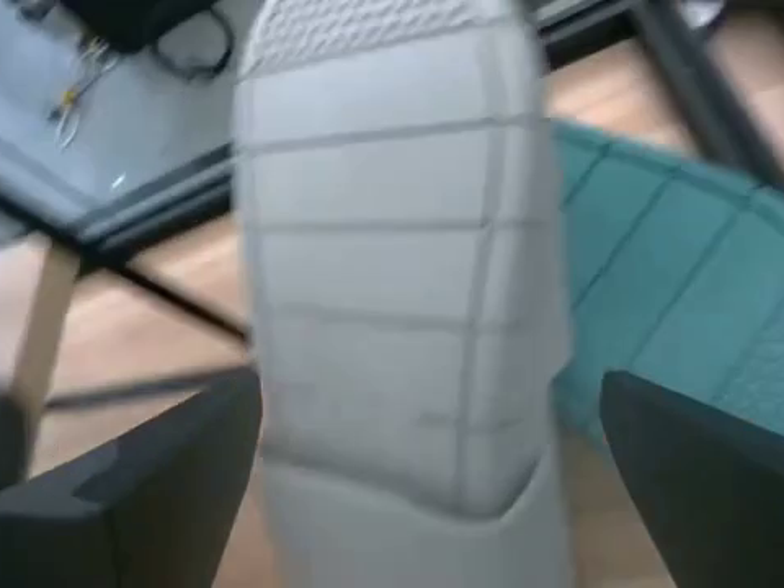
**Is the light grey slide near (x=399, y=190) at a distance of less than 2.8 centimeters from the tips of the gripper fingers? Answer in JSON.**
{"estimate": false}

